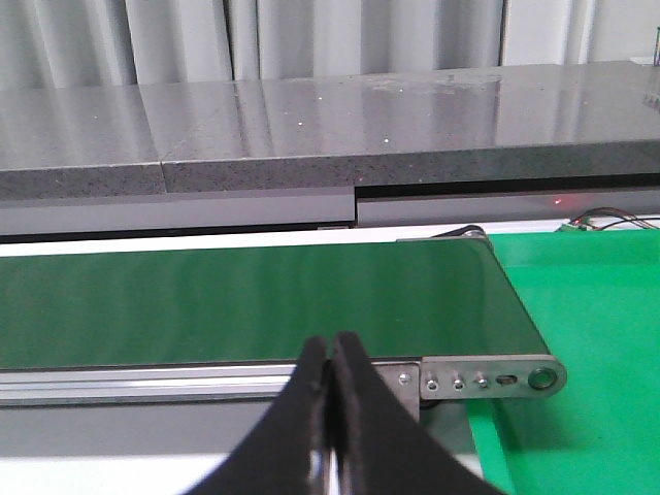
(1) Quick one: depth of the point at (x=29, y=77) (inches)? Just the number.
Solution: 47.7
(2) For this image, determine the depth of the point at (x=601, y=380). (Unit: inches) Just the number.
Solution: 14.3
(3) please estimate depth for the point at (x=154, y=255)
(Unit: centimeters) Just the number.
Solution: 43.2
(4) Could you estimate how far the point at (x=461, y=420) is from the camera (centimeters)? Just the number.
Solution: 34.3
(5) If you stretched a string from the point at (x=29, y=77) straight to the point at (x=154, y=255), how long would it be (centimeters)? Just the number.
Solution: 103.5
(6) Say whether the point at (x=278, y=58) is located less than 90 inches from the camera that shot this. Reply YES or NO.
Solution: YES
